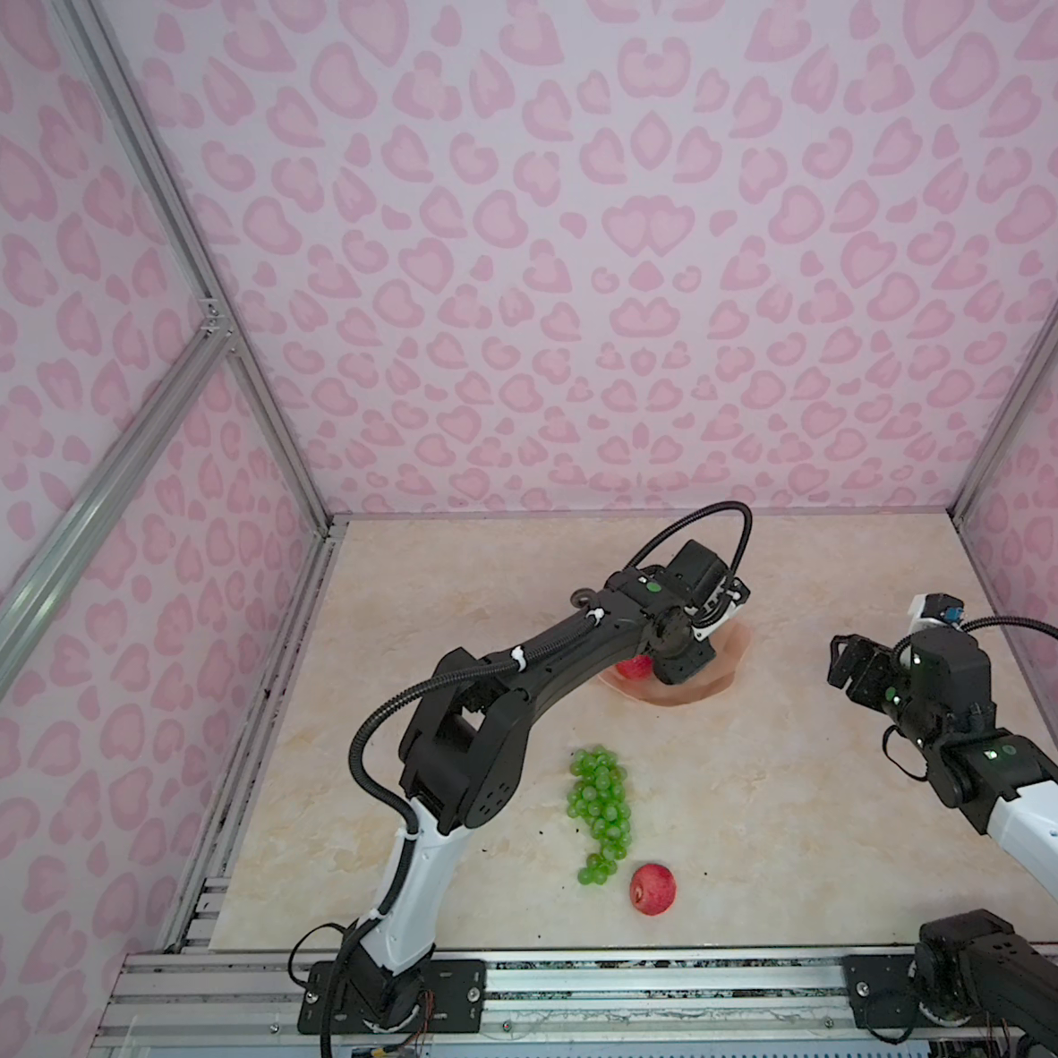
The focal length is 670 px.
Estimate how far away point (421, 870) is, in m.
0.585
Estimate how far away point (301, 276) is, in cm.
92.9
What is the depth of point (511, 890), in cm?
82.8
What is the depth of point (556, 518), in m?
1.237
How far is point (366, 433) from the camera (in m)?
1.138
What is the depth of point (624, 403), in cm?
109.4
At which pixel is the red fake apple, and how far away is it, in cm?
(653, 891), 77.7 cm
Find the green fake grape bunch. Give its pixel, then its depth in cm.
(599, 797), 85.0 cm
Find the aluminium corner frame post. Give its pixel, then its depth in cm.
(155, 155), 78.7 cm
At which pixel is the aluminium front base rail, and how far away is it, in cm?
(151, 995), 76.3 cm
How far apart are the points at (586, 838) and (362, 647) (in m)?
0.472
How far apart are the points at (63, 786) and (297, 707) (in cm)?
31.2
